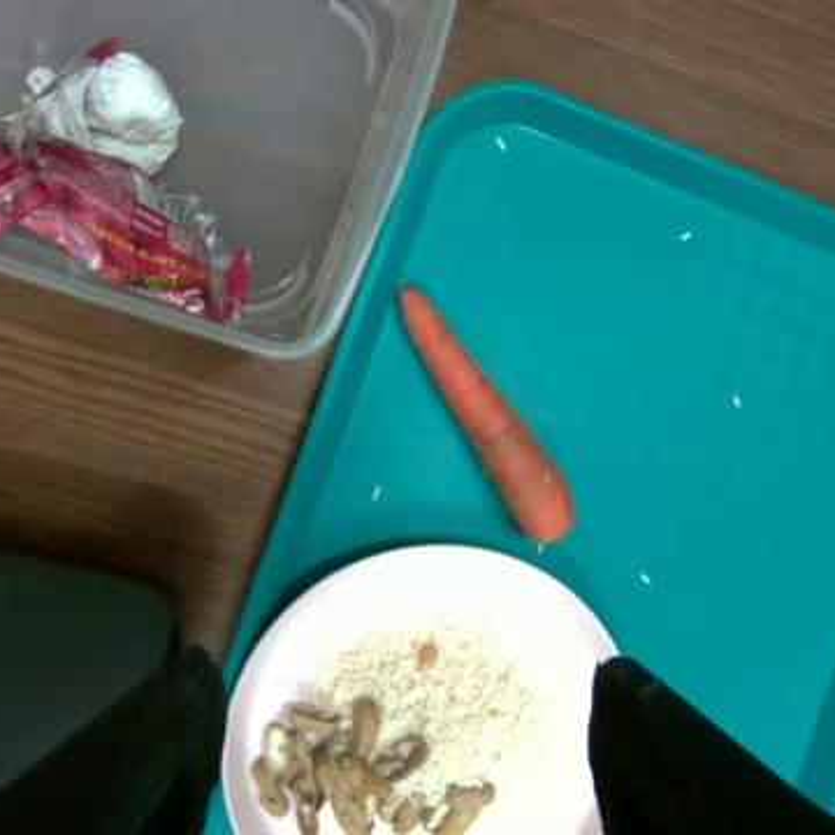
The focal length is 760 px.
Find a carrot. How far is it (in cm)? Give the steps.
Location: (513, 455)
Endpoints: (408, 287), (563, 535)
Span in pixels = sqrt((563 - 408)^2 + (535 - 287)^2) = 292 px
Actual span: about 13.0 cm
Distance = focal length * actual span / span in pixels = 760 * 13.0 / 292 = 33.8 cm
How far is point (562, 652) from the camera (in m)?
0.347
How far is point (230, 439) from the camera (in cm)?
34.0
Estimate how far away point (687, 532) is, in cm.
36.4
